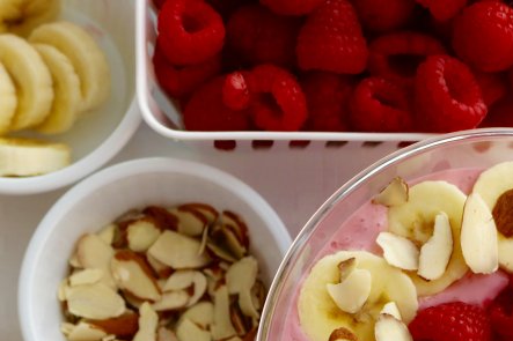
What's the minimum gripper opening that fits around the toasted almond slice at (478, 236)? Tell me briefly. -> 0.009 meters, roughly.
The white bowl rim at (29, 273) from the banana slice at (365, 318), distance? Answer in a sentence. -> The distance is about 0.099 meters.
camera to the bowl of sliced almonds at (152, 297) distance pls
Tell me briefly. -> Somewhere near 0.401 meters.
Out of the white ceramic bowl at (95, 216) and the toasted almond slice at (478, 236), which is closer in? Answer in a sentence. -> The toasted almond slice is nearer the lens.
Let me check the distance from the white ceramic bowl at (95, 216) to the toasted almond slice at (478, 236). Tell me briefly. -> Approximately 0.118 meters.
